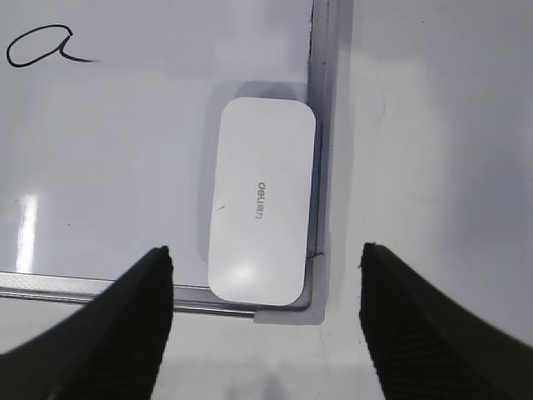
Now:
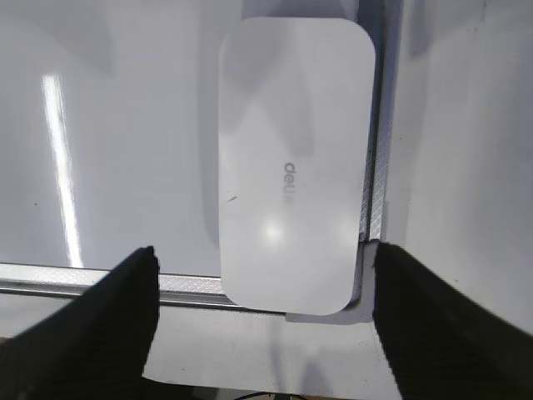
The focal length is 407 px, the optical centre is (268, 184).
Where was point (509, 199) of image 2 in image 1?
[412, 232]
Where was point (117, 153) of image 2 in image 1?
[138, 187]
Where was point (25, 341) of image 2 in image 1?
on the gripper
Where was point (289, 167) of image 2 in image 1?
[261, 185]
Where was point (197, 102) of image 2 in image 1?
[201, 154]
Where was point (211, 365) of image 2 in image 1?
[185, 381]
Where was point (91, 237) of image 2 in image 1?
[104, 253]
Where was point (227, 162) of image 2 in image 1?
[221, 183]
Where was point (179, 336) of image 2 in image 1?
hidden
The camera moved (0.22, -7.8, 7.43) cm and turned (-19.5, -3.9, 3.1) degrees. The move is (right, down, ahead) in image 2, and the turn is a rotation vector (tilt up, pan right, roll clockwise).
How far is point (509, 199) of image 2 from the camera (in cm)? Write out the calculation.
In image 1: (412, 232)
Lens distortion: small
Without the rotation = (412, 232) rotated by (19.5, 3.9, -3.1) degrees = (446, 82)
Parallax in y = 82 − 199 = -117 px
Pixels from centre = 82 − 184 = -102 px
Depth = (focal length × move down − pixels from centre × move ahead) / parallax = (407 × (-7.8) − (-102) × 7.43) / (-117) = (-3174.6 − (-757.86)) / (-117) = -2416.74 / (-117) = 20.7 cm
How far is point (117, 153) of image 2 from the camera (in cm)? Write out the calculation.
In image 1: (138, 187)
Lens distortion: small
Without the rotation = (138, 187) rotated by (19.5, 3.9, -3.1) degrees = (158, 51)
Parallax in y = 51 − 153 = -102 px
Pixels from centre = 51 − 184 = -133 px
Depth = (focal length × move down − pixels from centre × move ahead) / parallax = (407 × (-7.8) − (-133) × 7.43) / (-102) = (-3174.6 − (-988.19)) / (-102) = -2186.41 / (-102) = 21.4 cm
